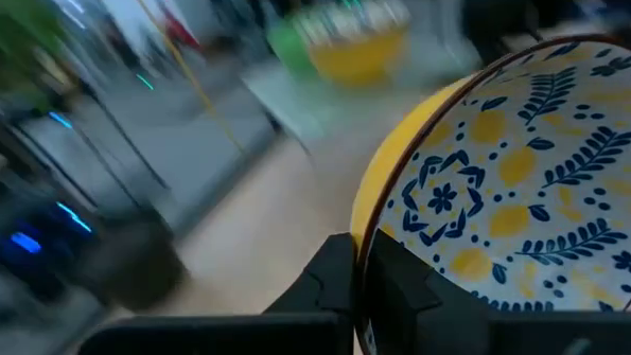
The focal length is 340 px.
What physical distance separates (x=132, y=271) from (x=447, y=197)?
1.241ft

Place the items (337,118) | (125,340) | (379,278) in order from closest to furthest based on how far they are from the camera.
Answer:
(125,340) < (379,278) < (337,118)

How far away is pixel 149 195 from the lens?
7.557 ft

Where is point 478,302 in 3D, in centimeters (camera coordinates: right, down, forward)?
(3.0, 2.3, 6.1)

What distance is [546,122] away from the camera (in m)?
0.13

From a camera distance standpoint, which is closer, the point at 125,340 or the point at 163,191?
the point at 125,340

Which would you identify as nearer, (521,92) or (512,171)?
(521,92)

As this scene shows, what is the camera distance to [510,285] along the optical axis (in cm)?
14.4

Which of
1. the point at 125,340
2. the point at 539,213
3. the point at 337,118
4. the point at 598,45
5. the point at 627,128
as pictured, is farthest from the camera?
the point at 337,118

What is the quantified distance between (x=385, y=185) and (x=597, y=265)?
0.384ft

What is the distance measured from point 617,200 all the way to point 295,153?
1.620 feet

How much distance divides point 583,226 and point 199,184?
2229 mm

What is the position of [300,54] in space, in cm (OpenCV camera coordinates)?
(-2.1, -17.0, 47.6)

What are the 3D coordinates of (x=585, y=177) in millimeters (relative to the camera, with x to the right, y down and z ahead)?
(112, 0, 139)

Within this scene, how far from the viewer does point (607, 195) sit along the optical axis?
0.14m

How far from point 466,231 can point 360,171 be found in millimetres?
346

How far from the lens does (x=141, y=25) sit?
3.54 meters

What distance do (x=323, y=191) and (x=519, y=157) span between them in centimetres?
35.1

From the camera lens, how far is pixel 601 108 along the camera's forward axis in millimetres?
124

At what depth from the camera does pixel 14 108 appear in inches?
83.92

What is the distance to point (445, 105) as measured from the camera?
87mm

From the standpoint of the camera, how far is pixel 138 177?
2580mm

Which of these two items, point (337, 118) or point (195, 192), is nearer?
point (337, 118)
